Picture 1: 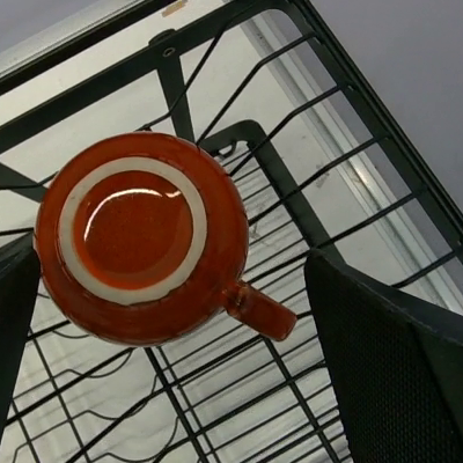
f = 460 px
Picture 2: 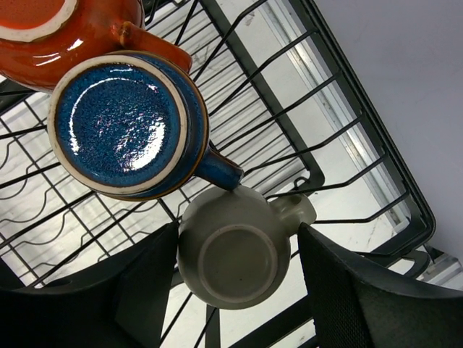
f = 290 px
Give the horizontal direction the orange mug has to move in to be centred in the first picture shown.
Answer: right
